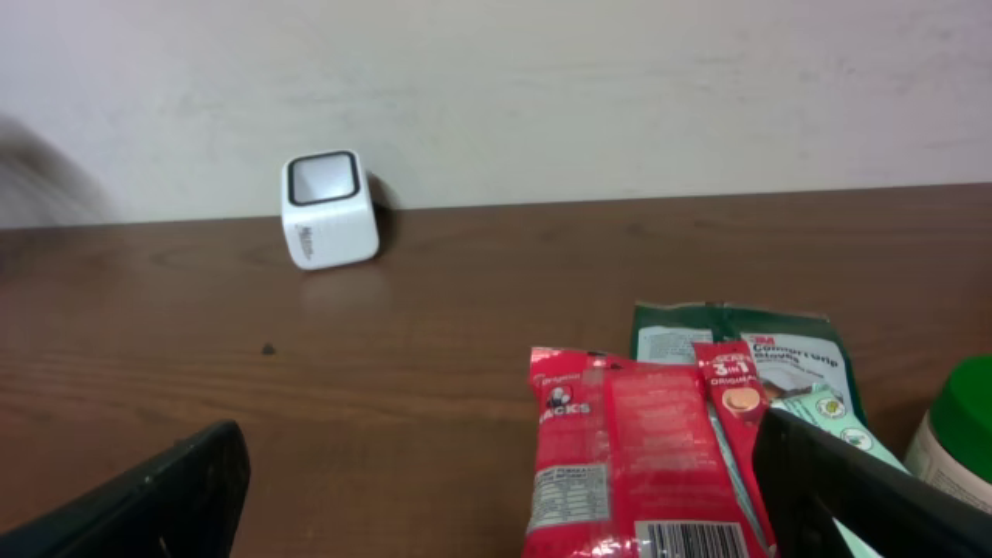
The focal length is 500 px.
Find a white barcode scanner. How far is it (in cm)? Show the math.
Location: (329, 216)
Edge pixels: (283, 217), (371, 201)
Apparent size = √((371 − 283)² + (217 − 201)²) = 89 px
True size ≈ 8.5 cm
Depth = focal length × true size / apparent size = 500 × 8.5 / 89 = 47.8 cm
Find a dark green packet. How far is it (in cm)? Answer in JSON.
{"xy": [794, 340], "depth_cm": 34.1}
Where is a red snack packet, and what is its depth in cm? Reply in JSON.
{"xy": [636, 501], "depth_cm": 22.5}
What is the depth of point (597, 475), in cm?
24.1
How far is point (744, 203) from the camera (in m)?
0.562
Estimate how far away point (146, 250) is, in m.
0.593
